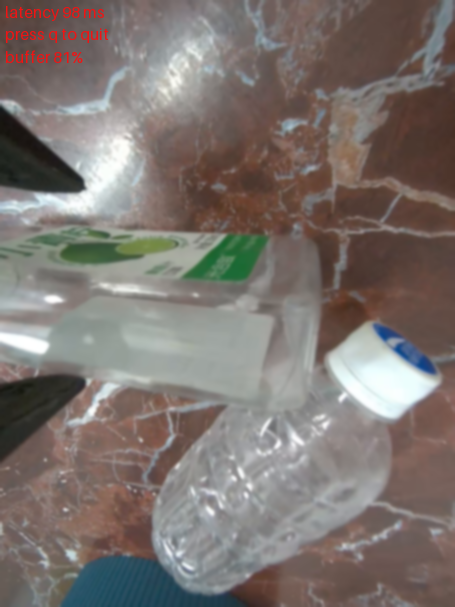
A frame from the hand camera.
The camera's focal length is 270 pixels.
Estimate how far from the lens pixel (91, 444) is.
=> 8.6 inches
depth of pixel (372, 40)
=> 3.5 inches
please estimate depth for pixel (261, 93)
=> 4.0 inches
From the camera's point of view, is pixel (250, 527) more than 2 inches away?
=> yes
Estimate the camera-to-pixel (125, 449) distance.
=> 8.3 inches
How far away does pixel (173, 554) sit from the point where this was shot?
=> 5.7 inches
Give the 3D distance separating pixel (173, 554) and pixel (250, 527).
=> 2.1 inches
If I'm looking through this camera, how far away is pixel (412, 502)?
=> 7.0 inches
